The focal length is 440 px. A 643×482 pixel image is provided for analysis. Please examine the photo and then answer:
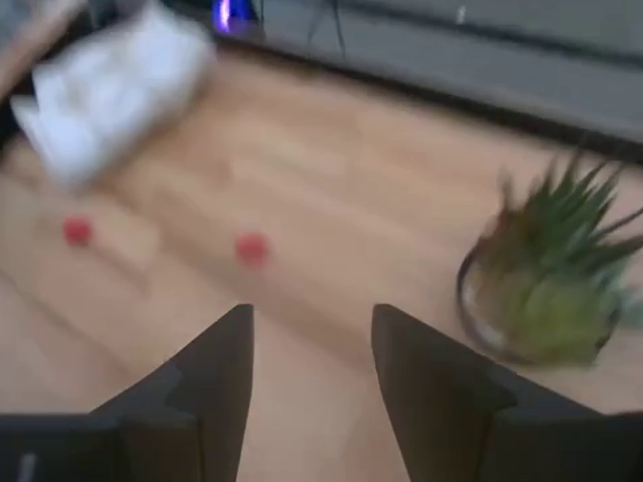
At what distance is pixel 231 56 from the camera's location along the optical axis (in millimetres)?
558

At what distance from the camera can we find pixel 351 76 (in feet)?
1.65

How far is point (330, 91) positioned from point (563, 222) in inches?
11.97

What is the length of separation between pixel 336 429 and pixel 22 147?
1.800 ft

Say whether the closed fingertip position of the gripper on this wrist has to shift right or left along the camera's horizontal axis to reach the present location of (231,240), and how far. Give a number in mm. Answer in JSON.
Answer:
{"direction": "left", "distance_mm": 94}

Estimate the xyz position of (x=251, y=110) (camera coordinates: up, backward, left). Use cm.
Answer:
(15.6, -51.4, 8.5)

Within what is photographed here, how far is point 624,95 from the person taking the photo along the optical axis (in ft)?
4.70

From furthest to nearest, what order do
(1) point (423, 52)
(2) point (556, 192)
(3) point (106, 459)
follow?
(1) point (423, 52) > (2) point (556, 192) > (3) point (106, 459)

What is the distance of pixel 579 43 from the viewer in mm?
1539

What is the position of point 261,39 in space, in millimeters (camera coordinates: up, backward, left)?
(255, -543, 76)

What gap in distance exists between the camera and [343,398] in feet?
1.19

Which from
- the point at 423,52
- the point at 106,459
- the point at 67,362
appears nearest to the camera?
the point at 106,459

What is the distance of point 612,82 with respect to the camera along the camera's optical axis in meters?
1.46

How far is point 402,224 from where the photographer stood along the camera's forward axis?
422 millimetres

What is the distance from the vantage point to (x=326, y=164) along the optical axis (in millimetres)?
464

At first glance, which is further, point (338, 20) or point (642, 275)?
point (338, 20)

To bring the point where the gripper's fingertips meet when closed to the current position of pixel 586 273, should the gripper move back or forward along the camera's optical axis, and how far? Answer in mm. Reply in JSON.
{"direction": "forward", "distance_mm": 188}

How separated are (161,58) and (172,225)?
20.2 cm

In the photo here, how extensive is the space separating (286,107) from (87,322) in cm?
32.4

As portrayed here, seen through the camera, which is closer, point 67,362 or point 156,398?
point 156,398

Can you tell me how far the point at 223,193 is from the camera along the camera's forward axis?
470mm

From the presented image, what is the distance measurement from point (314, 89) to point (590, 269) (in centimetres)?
34.4

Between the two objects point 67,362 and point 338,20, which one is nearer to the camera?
point 67,362

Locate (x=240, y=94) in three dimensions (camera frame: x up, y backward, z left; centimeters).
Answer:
(18.1, -52.8, 10.1)

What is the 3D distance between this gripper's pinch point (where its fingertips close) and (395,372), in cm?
2.6

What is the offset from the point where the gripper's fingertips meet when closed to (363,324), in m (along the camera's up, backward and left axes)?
(-0.055, -0.278, -0.037)

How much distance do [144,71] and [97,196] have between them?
0.16 meters
